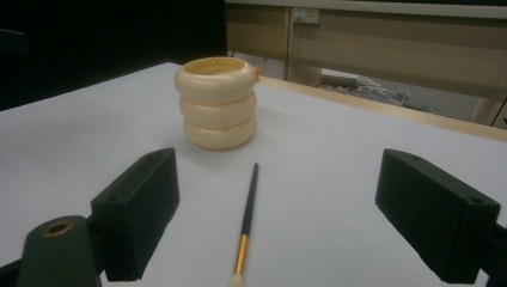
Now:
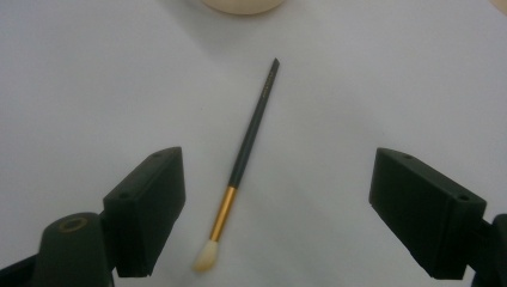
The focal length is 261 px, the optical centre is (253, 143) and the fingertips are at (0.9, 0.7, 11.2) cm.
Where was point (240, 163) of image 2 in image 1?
[247, 218]
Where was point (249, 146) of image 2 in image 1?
[251, 207]
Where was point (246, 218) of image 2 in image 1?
[262, 254]
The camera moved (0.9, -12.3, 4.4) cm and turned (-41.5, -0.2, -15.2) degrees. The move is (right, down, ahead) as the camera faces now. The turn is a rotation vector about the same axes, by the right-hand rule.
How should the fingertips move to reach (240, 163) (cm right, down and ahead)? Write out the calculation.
Match in image 1: (247, 218)
Lens distortion: small
With the camera's turn undone = (247, 218) rotated by (41.5, 0.2, 15.2) degrees = (254, 17)
Disparity in y = 17 - 163 = -146 px
Pixels from centre = 17 - 143 = -126 px
Depth = (focal length · move down - pixels from centre · move ahead) / disparity = (261 · (-12.3) - (-126) · 4.4) / (-146) = (-3210.3 - (-554.4)) / (-146) = -2655.9 / (-146) = 18.2 cm
Right of the camera = (x - centre x) · depth / focal length = (240 - 253) · 18.2 / 261 = -0.9 cm
Down from the camera = (y - centre y) · depth / focal length = (163 - 143) · 18.2 / 261 = 1.4 cm
From the fingertips = (right, down, depth) - fingertips = (-0.9, 1.4, 18.2) - (0.9, 0.7, 11.2) = (-1.8, 0.7, 7.0) cm
Between the fingers? no
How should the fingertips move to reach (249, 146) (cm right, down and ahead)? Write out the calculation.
Match in image 1: (251, 207)
Lens distortion: small
With the camera's turn undone = (251, 207) rotated by (41.5, 0.2, 15.2) degrees = (261, 5)
Disparity in y = 5 - 146 = -141 px
Pixels from centre = 5 - 143 = -138 px
Depth = (focal length · move down - pixels from centre · move ahead) / disparity = (261 · (-12.3) - (-138) · 4.4) / (-141) = (-3210.3 - (-607.2)) / (-141) = -2603.1 / (-141) = 18.5 cm
Right of the camera = (x - centre x) · depth / focal length = (249 - 253) · 18.5 / 261 = -0.3 cm
Down from the camera = (y - centre y) · depth / focal length = (146 - 143) · 18.5 / 261 = 0.2 cm
From the fingertips = (right, down, depth) - fingertips = (-0.3, 0.2, 18.5) - (0.9, 0.7, 11.2) = (-1.2, -0.5, 7.3) cm
Between the fingers? no
